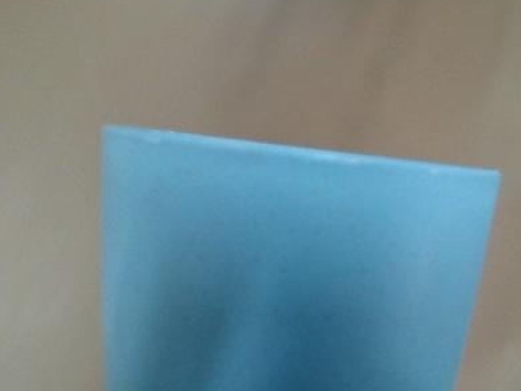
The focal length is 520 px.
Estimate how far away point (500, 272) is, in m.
0.607
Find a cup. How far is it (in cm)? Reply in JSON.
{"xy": [290, 352], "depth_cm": 8.0}
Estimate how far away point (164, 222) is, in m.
0.077
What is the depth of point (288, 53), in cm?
52.7
